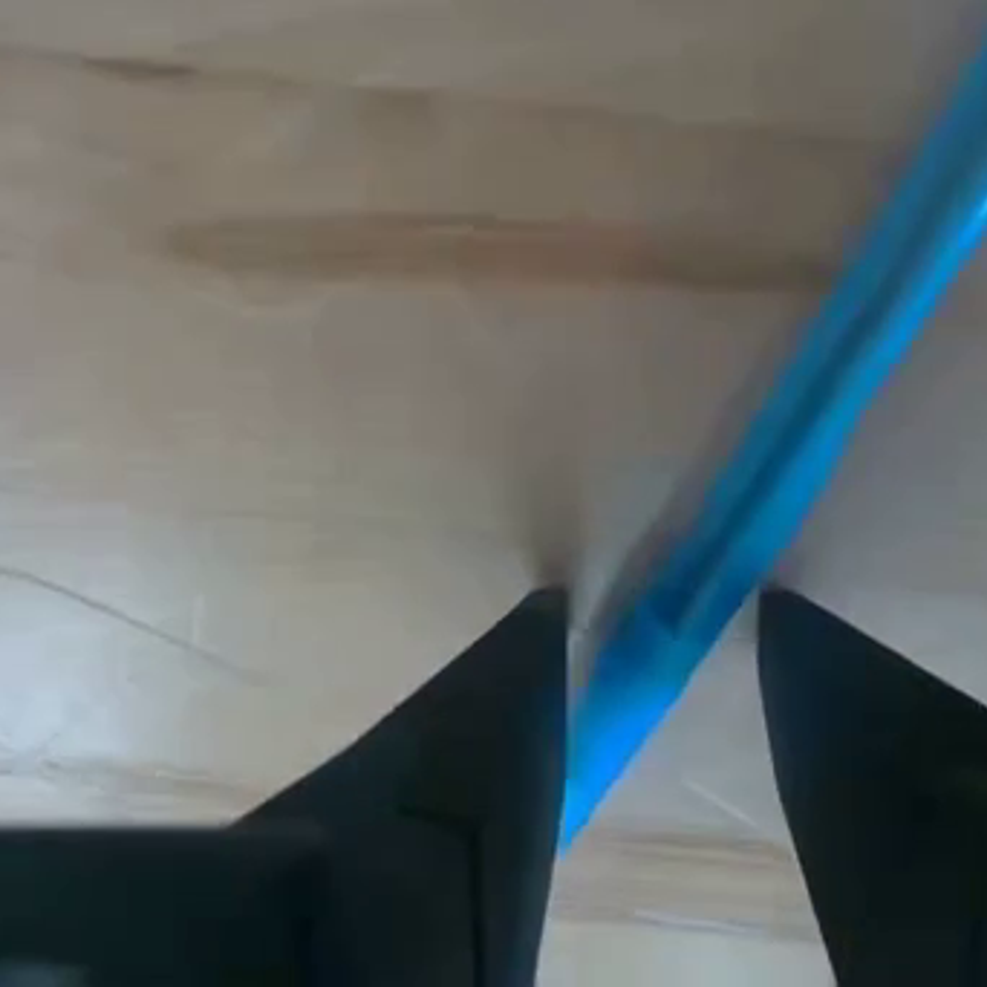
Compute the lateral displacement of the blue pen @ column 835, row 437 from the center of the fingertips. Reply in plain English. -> Compared with the fingertips, the blue pen @ column 835, row 437 sits off to the side by 14 millimeters to the right.
